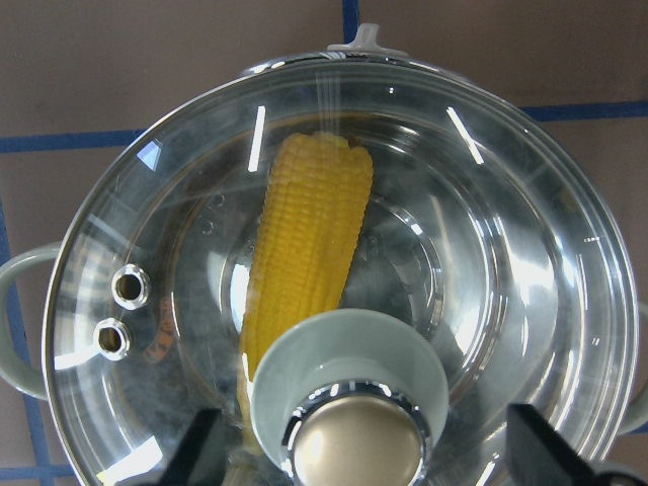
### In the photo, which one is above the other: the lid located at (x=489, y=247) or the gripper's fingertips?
The lid located at (x=489, y=247)

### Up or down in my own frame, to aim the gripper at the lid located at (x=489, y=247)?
Up

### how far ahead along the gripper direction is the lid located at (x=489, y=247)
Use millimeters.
94 millimeters

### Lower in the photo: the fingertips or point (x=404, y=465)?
Point (x=404, y=465)

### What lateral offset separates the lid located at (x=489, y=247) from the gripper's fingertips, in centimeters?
Right 7.5 centimeters

